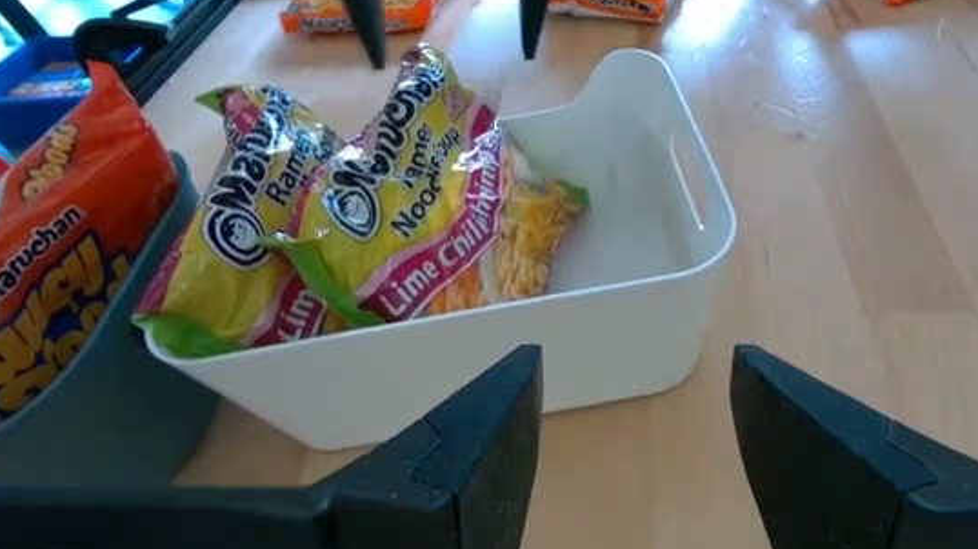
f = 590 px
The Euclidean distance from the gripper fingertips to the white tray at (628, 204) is twenty-two centimetres.
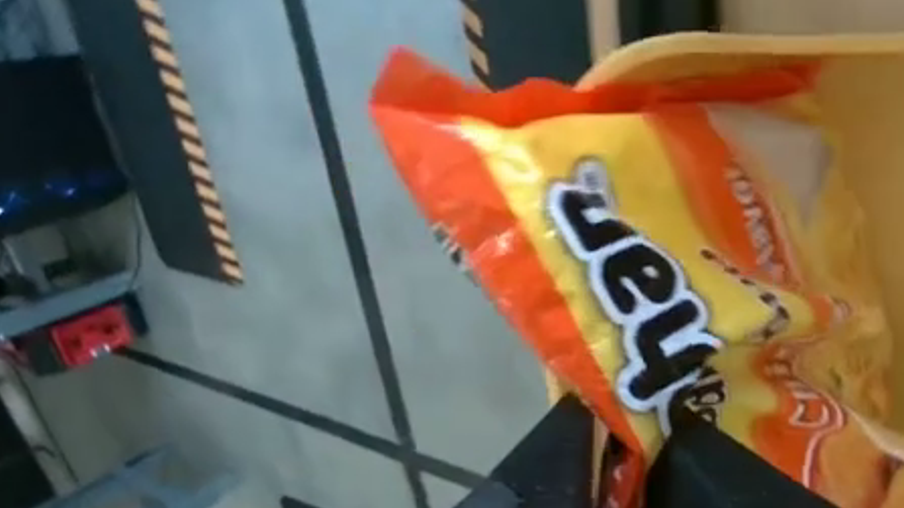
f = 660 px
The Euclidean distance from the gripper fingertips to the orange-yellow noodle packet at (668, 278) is three centimetres.
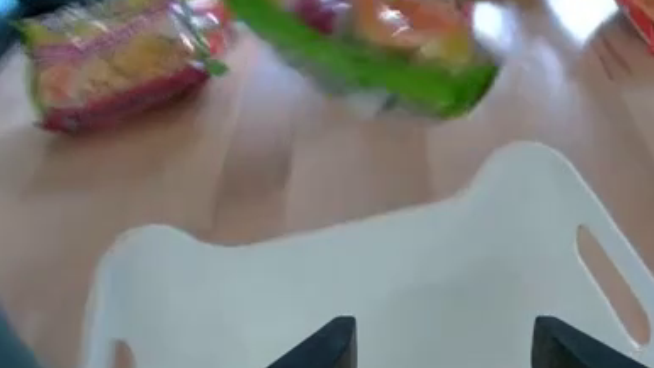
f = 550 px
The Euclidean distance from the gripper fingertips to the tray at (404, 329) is seventeen centimetres.
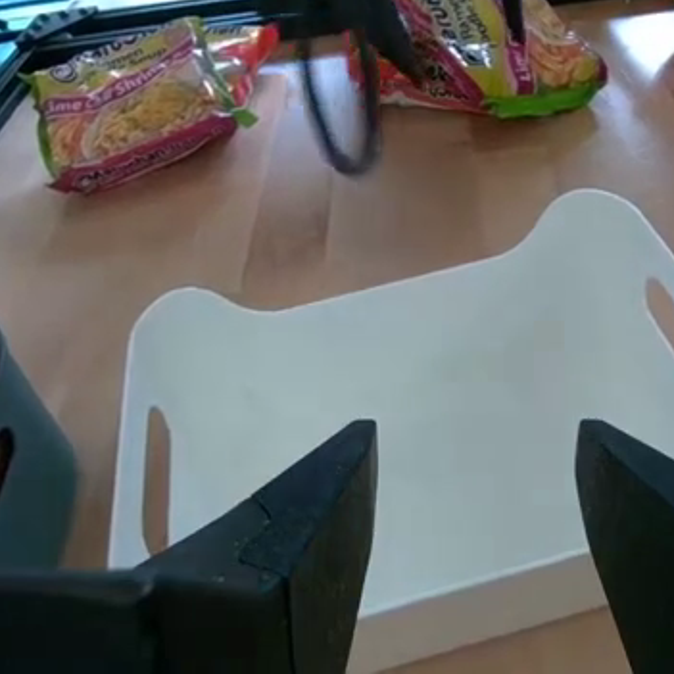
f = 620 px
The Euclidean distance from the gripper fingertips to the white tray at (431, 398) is eighteen centimetres.
